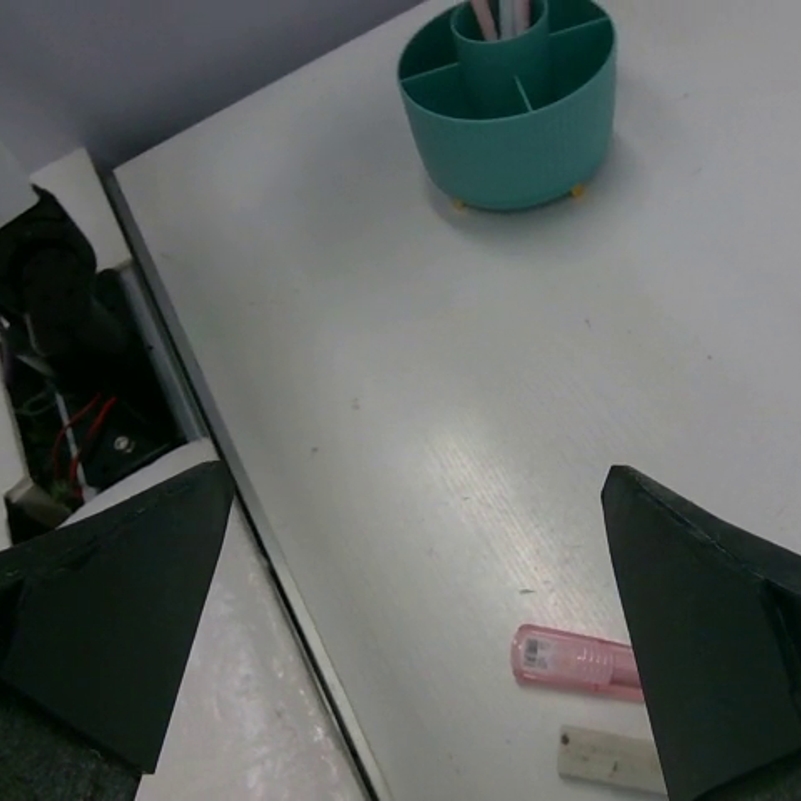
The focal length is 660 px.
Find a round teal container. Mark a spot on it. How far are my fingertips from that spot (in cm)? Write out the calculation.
Where the fingertips would meet: at (412, 480), depth ≈ 14.9 cm
Round teal container: at (533, 112), depth ≈ 40.1 cm
Forward = object depth - fingertip depth = 40.1 - 14.9 = 25.2 cm
Right of the fingertips ≈ 6.4 cm
Down from the fingertips ≈ -19.3 cm
Straight-line distance = sqrt(forward^2 + right^2 + down^2) = sqrt(25.2^2 + 6.4^2 + (-19.3)^2) = 32.4 cm
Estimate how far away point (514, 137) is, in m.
0.415
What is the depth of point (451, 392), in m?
0.421
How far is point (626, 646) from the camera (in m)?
0.319
